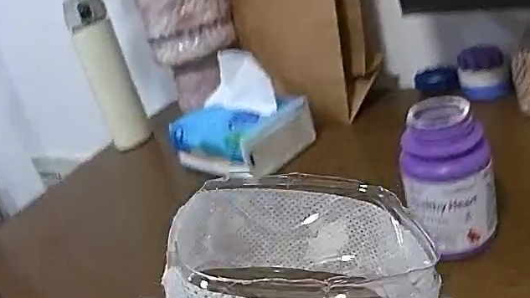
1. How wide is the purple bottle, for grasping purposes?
roughly 6.0 cm
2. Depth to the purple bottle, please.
roughly 31.0 cm
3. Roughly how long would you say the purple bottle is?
roughly 10.9 cm
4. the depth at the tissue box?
roughly 53.2 cm
